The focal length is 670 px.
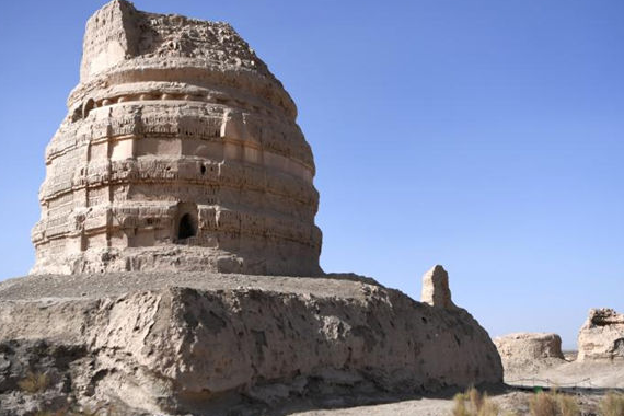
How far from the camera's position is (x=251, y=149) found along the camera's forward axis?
44.3 feet

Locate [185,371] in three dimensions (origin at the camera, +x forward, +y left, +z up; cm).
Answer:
(854, 162, -210)

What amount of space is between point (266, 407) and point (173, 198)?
16.1 feet

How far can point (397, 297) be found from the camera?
495 inches

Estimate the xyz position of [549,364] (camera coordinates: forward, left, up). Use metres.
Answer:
(24.97, -9.07, -5.97)

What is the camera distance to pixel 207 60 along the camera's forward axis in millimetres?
13930

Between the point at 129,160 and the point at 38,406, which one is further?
the point at 129,160

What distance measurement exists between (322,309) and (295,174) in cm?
442

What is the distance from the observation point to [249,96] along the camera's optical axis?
14.2m

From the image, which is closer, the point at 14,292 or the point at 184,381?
the point at 184,381

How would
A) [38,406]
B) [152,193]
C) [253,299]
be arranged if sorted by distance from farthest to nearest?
[152,193], [253,299], [38,406]

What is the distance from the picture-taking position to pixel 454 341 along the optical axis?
13.2 meters

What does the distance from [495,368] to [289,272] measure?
17.0 feet

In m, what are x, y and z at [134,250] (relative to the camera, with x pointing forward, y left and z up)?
(12.15, 3.21, -0.77)

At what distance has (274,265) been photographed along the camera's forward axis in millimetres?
12950

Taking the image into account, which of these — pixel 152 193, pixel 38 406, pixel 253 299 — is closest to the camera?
pixel 38 406

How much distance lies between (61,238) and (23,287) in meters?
2.17

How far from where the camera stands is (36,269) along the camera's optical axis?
13495 millimetres

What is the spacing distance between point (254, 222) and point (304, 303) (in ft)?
8.82

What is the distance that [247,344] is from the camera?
30.8ft

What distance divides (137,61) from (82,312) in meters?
5.97

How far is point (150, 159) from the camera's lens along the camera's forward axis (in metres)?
12.7

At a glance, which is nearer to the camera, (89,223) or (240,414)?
(240,414)
